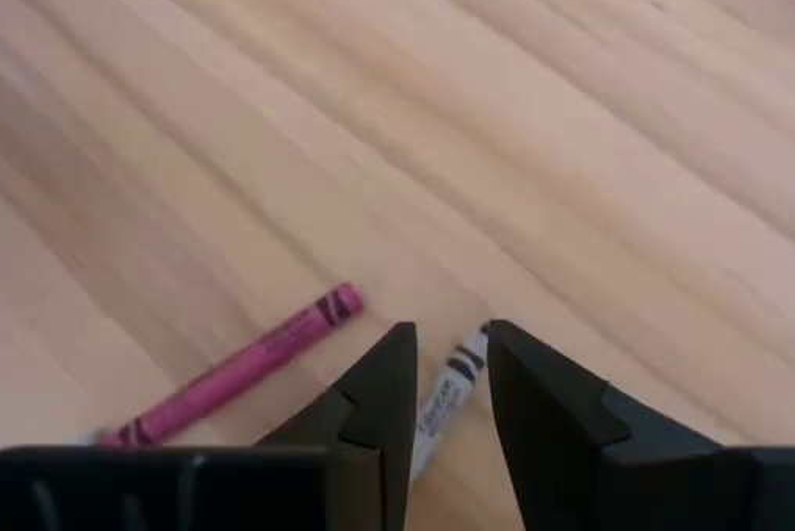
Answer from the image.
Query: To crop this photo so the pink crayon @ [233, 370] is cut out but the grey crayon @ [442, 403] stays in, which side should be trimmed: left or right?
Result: left
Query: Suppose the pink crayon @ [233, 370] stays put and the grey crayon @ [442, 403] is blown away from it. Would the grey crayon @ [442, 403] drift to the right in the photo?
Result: yes
